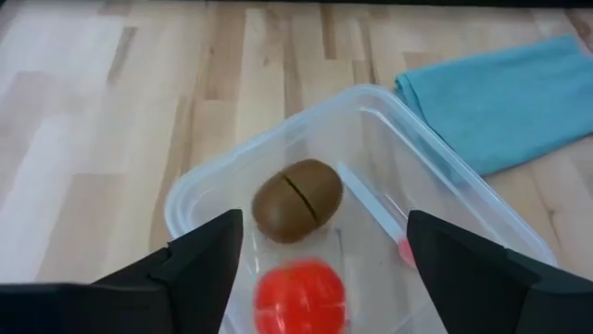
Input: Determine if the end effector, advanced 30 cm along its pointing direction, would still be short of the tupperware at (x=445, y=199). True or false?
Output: false
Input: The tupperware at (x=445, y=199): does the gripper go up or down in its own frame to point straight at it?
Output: down
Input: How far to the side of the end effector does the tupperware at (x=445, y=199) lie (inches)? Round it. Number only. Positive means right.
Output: 4
